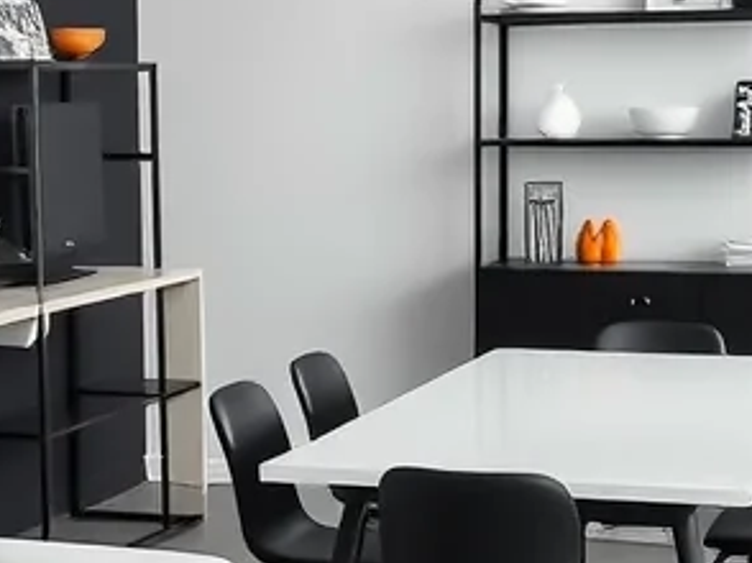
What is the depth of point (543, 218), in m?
7.176
